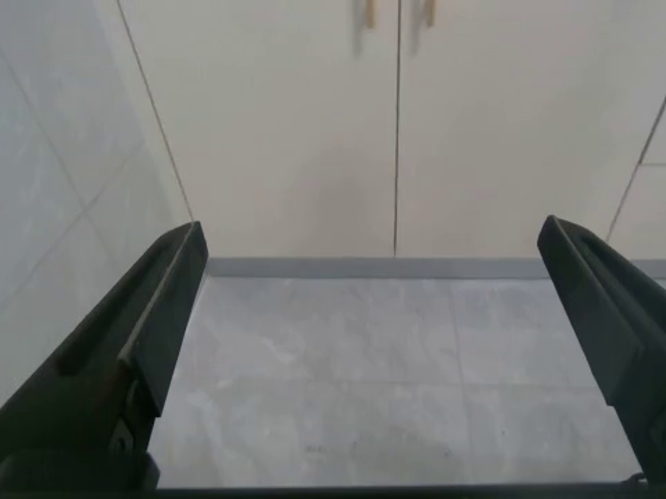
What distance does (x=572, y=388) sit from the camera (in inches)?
31.25

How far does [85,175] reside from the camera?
0.64 m

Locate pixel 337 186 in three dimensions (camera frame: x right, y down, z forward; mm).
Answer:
(8, -115, 824)

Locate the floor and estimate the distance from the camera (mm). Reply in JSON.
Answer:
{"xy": [343, 381], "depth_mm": 850}

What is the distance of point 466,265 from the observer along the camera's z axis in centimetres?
98.3

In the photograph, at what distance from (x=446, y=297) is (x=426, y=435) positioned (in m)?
0.32

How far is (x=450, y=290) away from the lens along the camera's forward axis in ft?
3.25

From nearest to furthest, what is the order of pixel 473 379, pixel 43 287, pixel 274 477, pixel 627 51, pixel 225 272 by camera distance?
1. pixel 43 287
2. pixel 627 51
3. pixel 274 477
4. pixel 473 379
5. pixel 225 272

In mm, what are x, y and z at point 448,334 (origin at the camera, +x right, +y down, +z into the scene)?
(235, 175, 906)

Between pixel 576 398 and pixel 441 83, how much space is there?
0.59 metres

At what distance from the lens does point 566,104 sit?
685 millimetres

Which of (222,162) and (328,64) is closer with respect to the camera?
(328,64)

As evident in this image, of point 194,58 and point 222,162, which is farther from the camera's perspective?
point 222,162

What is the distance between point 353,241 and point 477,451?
44.3 cm

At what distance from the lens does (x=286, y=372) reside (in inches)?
34.40

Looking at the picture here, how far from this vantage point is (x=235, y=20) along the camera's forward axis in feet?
2.14

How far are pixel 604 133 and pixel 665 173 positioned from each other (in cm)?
14.7

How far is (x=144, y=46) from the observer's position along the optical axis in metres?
0.69
